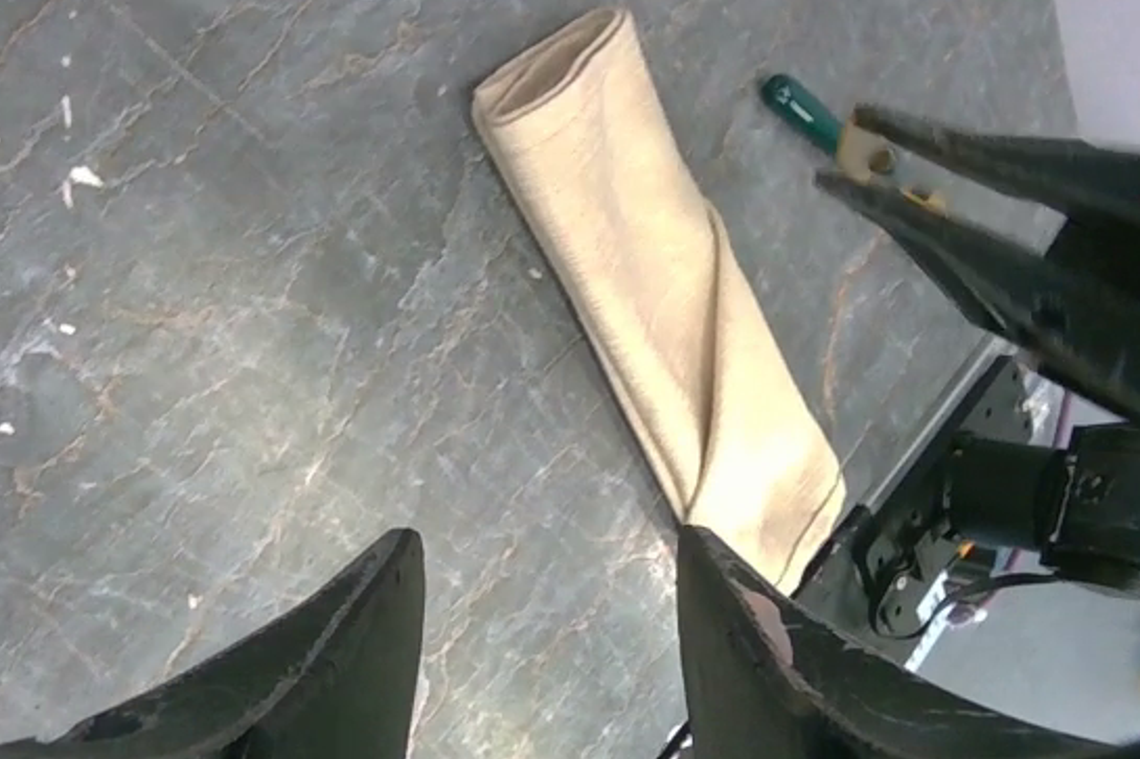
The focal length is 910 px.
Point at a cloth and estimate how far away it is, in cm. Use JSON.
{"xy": [572, 120], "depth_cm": 30.7}
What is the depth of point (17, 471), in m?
0.246
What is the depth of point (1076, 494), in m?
0.470
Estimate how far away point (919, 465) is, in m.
0.535
